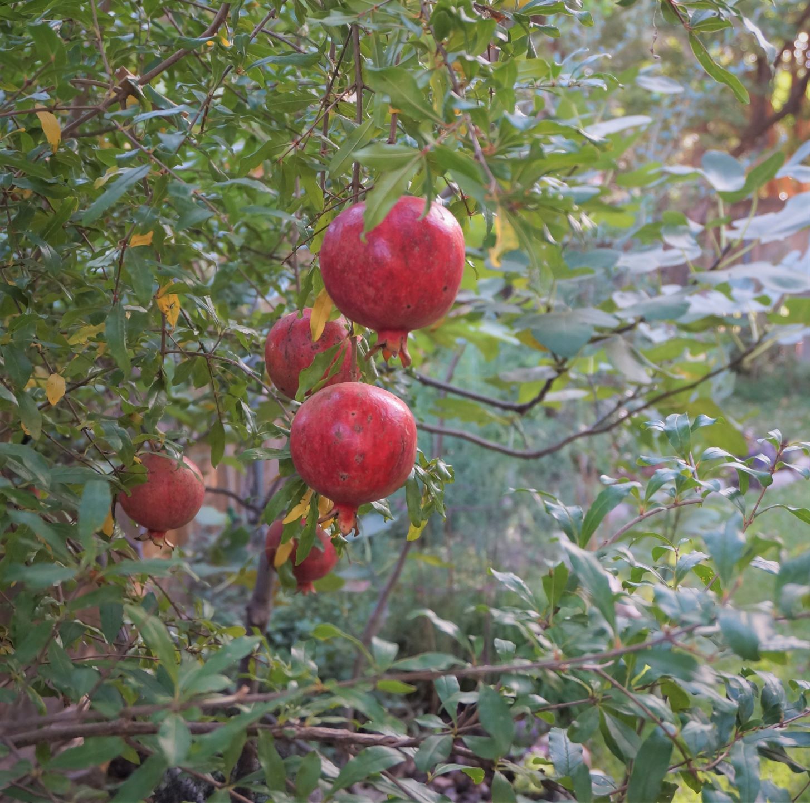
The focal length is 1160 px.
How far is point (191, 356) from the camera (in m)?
0.940
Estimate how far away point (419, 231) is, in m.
0.695
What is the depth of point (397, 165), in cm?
65.8
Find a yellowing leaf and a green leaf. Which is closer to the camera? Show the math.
Yellowing leaf: at (502, 239), depth ≈ 74.5 cm
Green leaf: at (592, 579), depth ≈ 65.6 cm
Compare the depths: 65.6 < 74.5
Closer to the camera: green leaf
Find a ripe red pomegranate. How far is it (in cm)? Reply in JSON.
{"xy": [394, 269], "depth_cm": 69.3}
